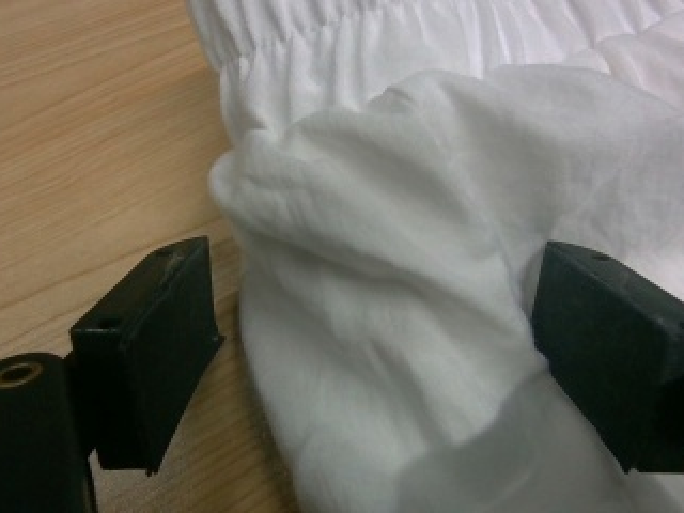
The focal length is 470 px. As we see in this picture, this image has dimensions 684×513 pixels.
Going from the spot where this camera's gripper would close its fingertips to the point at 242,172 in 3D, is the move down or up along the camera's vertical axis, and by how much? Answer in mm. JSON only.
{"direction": "up", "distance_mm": 25}

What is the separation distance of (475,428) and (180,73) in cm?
12.8

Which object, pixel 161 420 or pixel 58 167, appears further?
pixel 58 167

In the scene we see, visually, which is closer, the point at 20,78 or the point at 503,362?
the point at 503,362

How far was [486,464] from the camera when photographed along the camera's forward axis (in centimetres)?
7.6

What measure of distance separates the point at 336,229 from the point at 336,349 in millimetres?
22

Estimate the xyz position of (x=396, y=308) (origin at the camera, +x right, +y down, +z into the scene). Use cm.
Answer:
(1.0, 1.0, 8.6)

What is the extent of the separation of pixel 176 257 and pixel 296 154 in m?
0.033

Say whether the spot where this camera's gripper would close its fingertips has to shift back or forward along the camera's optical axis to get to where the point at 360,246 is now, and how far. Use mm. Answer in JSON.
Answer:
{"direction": "back", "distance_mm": 26}

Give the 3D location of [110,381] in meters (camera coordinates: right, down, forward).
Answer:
(-0.033, 0.018, 0.064)

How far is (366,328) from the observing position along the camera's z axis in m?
0.085

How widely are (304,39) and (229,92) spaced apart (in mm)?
26

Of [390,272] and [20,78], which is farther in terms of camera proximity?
[20,78]

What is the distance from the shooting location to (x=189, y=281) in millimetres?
81

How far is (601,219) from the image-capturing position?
9.6 centimetres

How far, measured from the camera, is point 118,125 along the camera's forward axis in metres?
0.130

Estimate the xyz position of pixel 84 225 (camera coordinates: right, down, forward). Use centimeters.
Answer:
(-6.5, -0.8, 11.4)

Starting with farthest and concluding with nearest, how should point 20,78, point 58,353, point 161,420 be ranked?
point 20,78, point 58,353, point 161,420

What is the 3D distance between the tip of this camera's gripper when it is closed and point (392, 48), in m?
0.064

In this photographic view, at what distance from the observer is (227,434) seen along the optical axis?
95 millimetres

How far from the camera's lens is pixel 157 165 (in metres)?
0.124

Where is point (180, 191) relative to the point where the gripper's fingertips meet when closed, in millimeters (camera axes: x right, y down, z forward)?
(-49, -25, 6)

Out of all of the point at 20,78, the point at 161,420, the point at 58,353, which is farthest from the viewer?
the point at 20,78

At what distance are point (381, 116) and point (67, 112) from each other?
9.5 cm

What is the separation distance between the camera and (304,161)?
0.312 ft

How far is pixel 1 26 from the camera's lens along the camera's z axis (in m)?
0.148

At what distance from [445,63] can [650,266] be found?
6.9 cm
